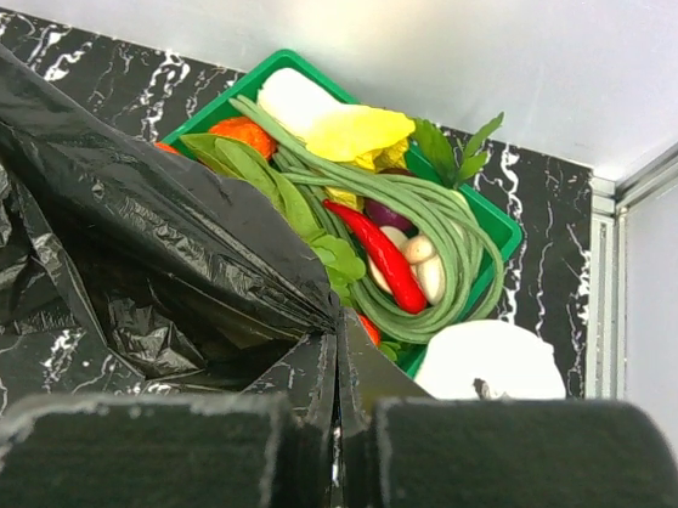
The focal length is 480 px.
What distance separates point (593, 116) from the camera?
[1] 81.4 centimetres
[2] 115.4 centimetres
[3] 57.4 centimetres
[3]
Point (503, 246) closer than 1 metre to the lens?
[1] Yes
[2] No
[1]
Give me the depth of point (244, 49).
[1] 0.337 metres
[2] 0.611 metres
[2]
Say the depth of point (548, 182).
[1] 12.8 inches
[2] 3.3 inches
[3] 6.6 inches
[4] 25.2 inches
[4]
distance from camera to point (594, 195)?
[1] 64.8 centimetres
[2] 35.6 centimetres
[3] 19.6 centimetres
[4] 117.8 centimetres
[1]
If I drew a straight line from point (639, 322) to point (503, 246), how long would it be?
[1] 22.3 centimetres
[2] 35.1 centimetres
[1]
